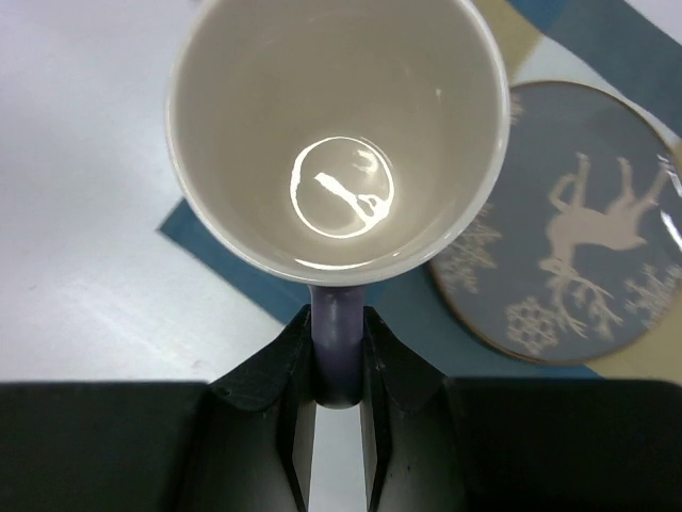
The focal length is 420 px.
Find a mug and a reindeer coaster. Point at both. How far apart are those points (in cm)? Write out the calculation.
Mug: at (337, 128), depth ≈ 14.2 cm
Reindeer coaster: at (565, 269), depth ≈ 32.1 cm
Difference in the image plane ≈ 18.3 cm
Depth difference = 32.1 − 14.2 = 17.9 cm
Straight-line distance = √(difference in the image plane² + depth difference²) = √(18.3² + 17.9²) = 25.6 cm
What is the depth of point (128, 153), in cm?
30.5
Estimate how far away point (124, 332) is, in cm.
29.7
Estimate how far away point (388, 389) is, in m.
0.073
